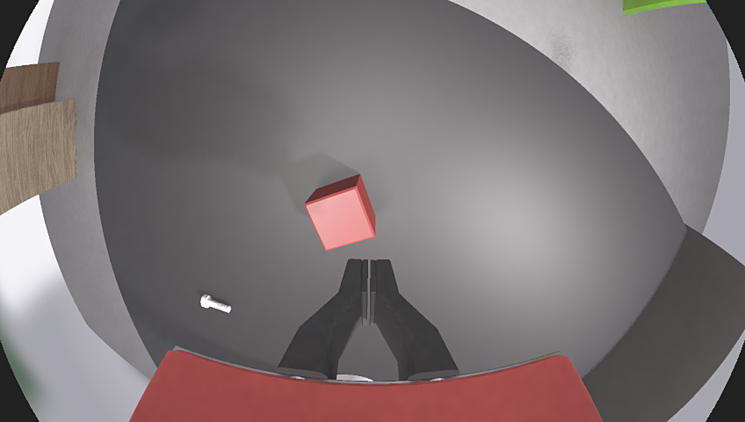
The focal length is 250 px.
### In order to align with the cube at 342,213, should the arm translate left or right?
left

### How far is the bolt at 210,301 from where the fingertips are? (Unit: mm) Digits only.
230

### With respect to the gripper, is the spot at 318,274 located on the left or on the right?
left

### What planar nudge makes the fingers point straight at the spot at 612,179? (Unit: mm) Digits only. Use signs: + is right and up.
[262, 36]

